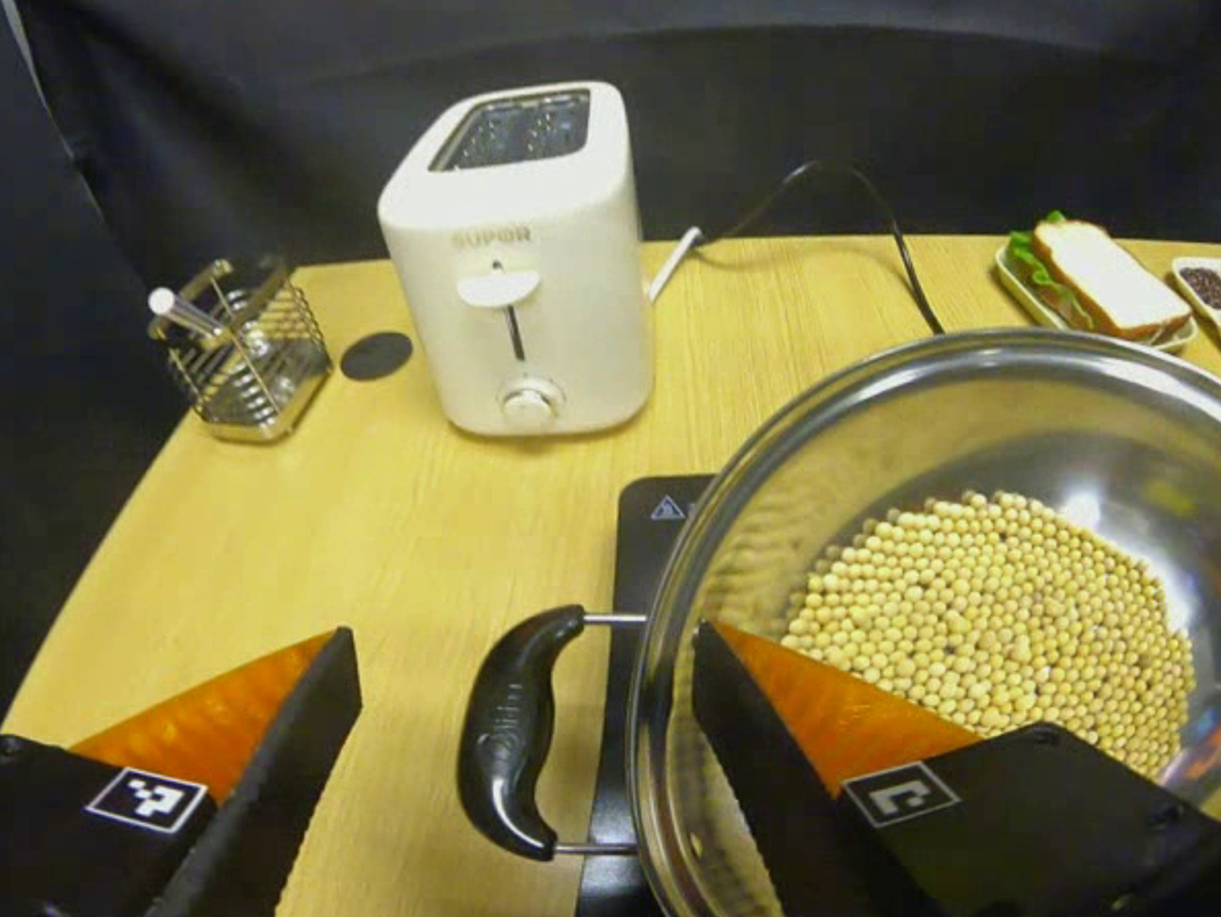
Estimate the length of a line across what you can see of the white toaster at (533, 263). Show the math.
Real span ≈ 10.8 cm
Endpoints: (401, 281), (640, 249)
Span in the image = √((640 - 401)² + (281 - 249)²) = 241 px
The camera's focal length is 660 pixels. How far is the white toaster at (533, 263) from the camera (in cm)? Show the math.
Depth = focal length × real span / span in the image = 660 × 10.8 / 241 = 29.6 cm
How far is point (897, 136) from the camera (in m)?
0.480
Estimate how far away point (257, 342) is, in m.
0.342
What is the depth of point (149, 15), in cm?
44.1
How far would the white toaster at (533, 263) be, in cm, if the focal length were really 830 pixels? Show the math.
Depth = focal length × real span / span in the image = 830 × 10.8 / 241 = 37.2 cm
